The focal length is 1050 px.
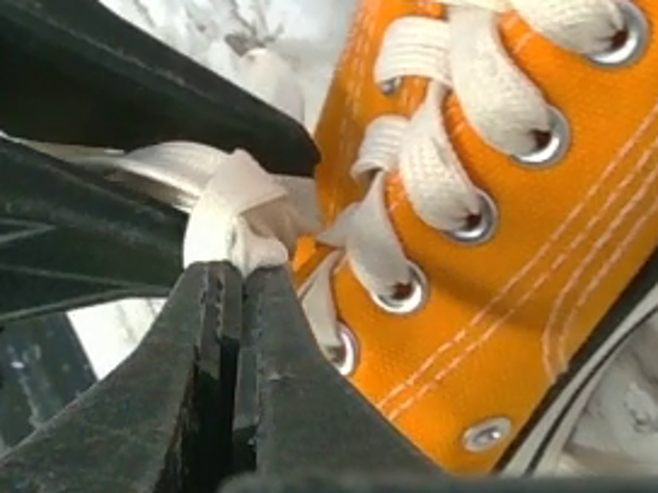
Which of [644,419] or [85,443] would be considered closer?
[85,443]

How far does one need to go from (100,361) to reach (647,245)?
1.008ft

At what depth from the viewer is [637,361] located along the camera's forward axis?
7.79 inches

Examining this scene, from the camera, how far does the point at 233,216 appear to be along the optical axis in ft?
0.518

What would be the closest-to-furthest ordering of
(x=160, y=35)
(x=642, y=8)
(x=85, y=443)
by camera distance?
1. (x=85, y=443)
2. (x=642, y=8)
3. (x=160, y=35)

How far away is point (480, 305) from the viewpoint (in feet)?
0.521

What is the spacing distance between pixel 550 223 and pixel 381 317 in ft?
0.109

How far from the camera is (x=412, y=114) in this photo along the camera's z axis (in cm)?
16.0

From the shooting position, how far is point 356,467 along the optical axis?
79mm

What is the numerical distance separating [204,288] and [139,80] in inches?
2.11

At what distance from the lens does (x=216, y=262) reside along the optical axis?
0.143 meters

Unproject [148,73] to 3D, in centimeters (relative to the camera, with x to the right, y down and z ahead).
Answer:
(-2.9, -2.8, 16.8)

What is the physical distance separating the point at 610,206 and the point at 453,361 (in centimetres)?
3.6

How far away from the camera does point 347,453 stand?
0.271 feet

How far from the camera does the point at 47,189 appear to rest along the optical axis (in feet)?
0.515

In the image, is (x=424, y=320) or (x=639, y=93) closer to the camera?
(x=639, y=93)

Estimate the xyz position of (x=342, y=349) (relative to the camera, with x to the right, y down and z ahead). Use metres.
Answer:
(0.002, 0.016, 0.173)
